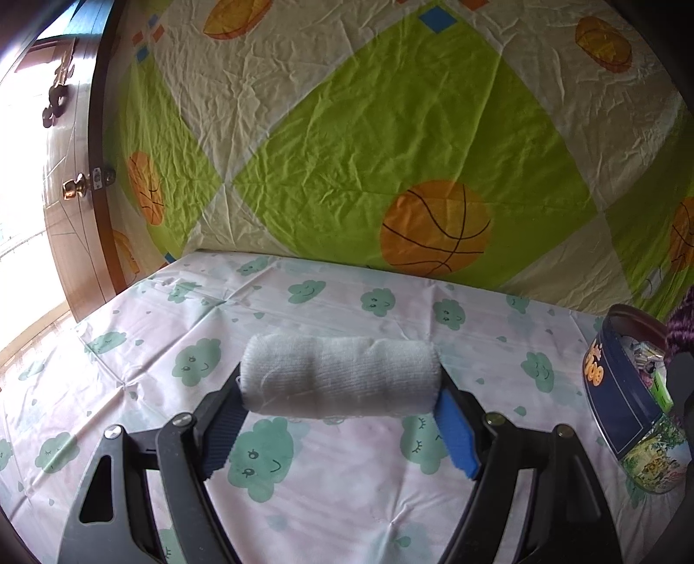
Compare the depth of the surface at (433, 217) and the surface at (492, 383). Which is farther?
surface at (433, 217)
Compare the depth of the surface at (379, 481) and the surface at (481, 220). Which is farther?
surface at (481, 220)
Compare the depth of the surface at (311, 150) and the surface at (430, 112). Which is farther?
surface at (311, 150)
At what distance from the camera does the surface at (184, 121) appear in inches? Number only.
12.7
Measure how far the surface at (379, 481) and the surface at (184, 121) are from each other. Give it in inches. Number only.
21.3
